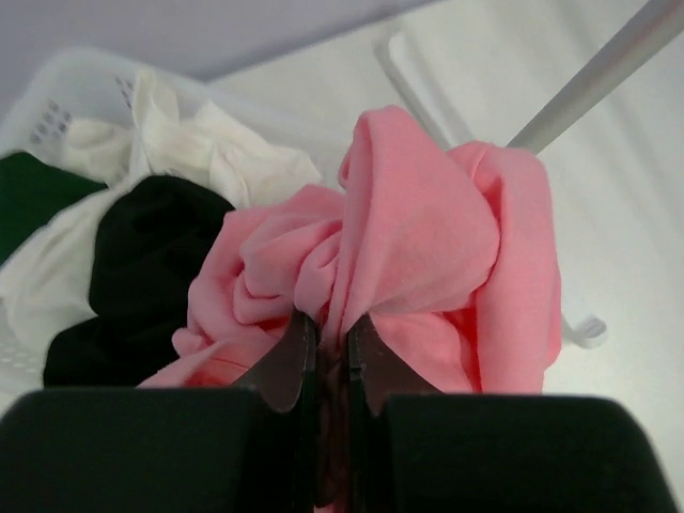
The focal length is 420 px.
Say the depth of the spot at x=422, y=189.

0.110 m.

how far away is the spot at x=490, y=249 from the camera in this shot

0.118 m.

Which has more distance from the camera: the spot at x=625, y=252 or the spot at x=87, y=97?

The spot at x=625, y=252.

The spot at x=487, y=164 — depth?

0.131 m.

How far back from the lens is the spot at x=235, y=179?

0.308 m.

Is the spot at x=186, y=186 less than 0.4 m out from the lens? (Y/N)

Y.

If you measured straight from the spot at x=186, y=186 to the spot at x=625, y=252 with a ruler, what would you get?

0.427 m.

